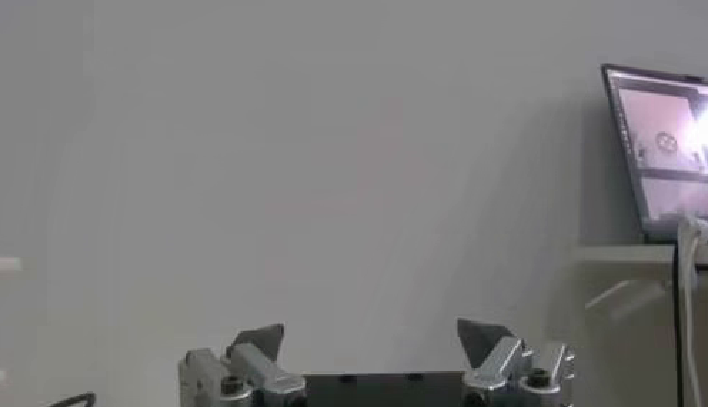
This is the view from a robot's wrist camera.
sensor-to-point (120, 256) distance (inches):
21
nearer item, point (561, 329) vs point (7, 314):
point (7, 314)
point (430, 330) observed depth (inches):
24
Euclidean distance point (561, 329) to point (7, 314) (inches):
27
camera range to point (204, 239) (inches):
22
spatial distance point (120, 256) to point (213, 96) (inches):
9
